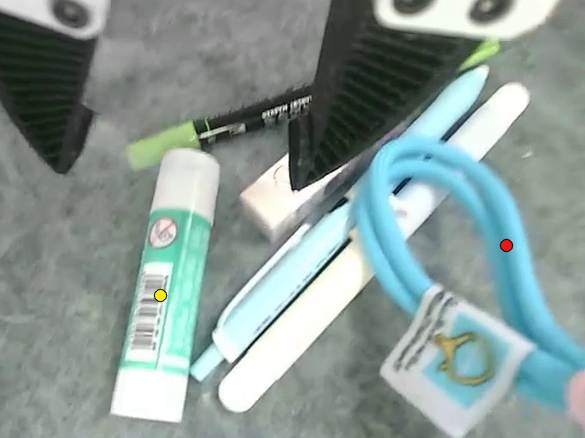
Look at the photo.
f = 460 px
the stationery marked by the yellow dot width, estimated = 20 millimetres
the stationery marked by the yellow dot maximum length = 85 millimetres
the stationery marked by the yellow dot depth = 139 millimetres
